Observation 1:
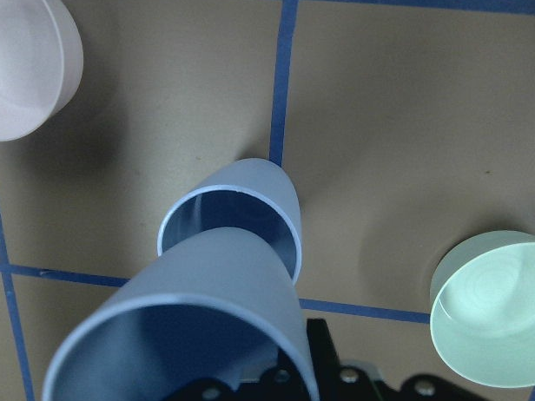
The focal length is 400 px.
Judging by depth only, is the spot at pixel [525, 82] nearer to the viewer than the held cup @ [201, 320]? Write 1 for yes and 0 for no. 0
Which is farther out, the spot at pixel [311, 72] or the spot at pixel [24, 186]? the spot at pixel [24, 186]
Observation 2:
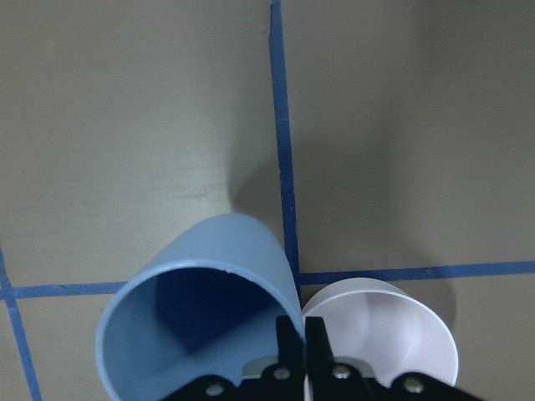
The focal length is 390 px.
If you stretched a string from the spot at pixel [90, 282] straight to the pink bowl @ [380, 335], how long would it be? 9.9 inches
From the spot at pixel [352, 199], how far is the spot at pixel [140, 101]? 7.2 inches
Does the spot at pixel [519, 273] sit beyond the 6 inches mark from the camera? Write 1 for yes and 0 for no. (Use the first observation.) 1
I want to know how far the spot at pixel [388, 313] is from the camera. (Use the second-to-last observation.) 13.1 inches
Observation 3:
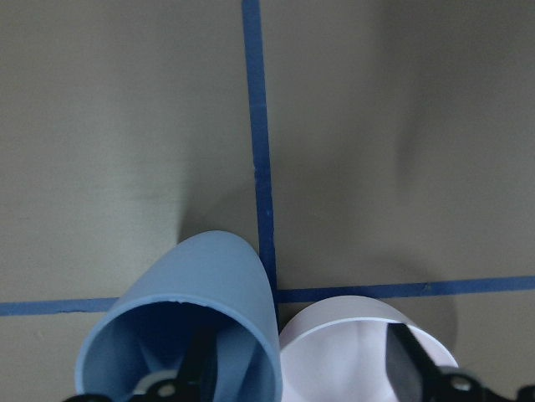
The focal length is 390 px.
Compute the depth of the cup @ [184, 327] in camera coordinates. 9.1 inches
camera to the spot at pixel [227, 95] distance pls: 8.2 inches
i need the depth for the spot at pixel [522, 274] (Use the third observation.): 9.3 inches
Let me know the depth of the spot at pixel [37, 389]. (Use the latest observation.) 10.3 inches
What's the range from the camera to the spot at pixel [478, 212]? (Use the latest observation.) 8.8 inches
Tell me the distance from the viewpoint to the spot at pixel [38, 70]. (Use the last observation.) 8.1 inches
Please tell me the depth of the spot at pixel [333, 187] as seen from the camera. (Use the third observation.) 8.7 inches
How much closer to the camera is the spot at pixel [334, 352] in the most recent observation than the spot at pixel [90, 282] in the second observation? 3.6 inches
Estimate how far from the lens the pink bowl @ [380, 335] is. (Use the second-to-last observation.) 12.5 inches
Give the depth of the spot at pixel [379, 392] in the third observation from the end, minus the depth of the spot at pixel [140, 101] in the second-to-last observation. -7.6 inches
